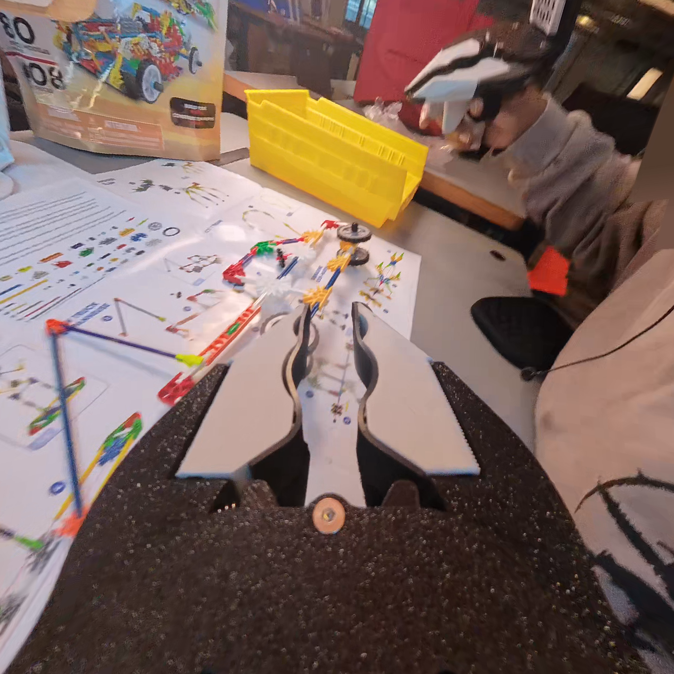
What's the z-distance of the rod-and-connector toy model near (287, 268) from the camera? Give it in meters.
approximately 0.320m
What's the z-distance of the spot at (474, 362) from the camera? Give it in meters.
approximately 0.339m
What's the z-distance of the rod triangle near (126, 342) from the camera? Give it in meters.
approximately 0.219m
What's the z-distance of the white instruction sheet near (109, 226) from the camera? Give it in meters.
approximately 0.300m
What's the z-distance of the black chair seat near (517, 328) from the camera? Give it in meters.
approximately 0.380m
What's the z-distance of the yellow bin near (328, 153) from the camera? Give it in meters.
approximately 0.444m
